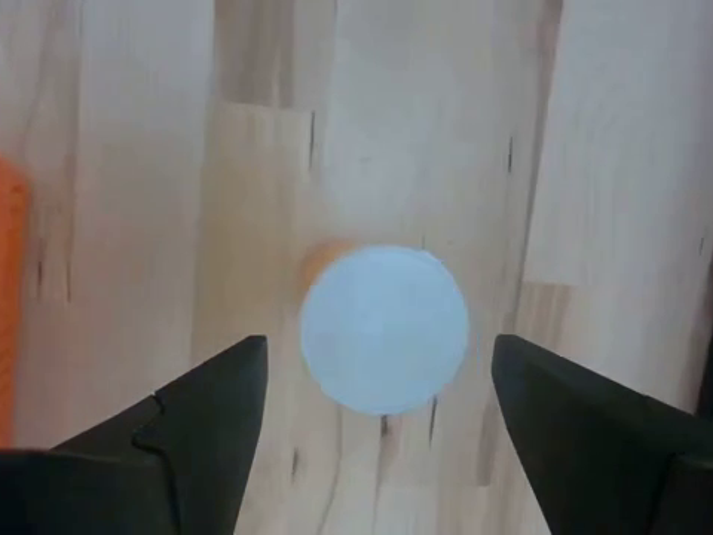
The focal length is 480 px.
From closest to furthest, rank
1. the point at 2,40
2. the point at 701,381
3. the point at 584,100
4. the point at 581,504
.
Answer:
1. the point at 581,504
2. the point at 2,40
3. the point at 584,100
4. the point at 701,381

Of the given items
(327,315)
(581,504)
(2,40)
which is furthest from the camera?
(2,40)

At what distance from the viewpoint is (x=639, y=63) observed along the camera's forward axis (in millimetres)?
199

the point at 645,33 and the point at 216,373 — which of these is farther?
the point at 645,33

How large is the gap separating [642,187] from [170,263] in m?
0.19

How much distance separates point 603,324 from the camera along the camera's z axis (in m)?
0.21

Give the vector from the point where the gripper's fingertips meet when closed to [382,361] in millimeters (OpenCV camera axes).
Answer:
(1, 5, 17)

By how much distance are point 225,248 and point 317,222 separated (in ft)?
0.12

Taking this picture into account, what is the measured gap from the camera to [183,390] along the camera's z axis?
0.07 meters

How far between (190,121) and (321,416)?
0.408 ft

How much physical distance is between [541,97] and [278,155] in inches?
4.19

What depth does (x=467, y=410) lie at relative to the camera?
0.21 m

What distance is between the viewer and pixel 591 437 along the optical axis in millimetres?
72

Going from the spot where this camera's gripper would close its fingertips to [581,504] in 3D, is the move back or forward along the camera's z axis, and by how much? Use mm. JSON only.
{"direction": "back", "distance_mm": 34}

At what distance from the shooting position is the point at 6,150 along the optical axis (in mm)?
162

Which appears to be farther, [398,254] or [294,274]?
[294,274]

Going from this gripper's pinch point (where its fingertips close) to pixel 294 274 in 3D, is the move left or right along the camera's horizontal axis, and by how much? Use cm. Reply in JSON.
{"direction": "left", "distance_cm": 3.0}

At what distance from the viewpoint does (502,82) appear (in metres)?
0.19

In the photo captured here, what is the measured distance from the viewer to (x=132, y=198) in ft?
0.56

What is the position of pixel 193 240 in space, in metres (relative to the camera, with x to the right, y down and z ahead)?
(-0.061, -0.010, 0.177)

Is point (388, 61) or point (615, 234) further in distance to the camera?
point (615, 234)

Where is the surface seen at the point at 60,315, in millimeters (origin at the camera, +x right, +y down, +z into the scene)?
(-109, 18, 172)

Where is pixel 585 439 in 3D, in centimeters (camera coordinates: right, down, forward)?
(3.5, 2.6, 7.4)

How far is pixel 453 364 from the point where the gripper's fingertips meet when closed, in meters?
0.03

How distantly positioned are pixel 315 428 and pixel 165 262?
8.9cm

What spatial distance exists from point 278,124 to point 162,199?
0.167 feet

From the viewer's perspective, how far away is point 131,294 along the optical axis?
176mm
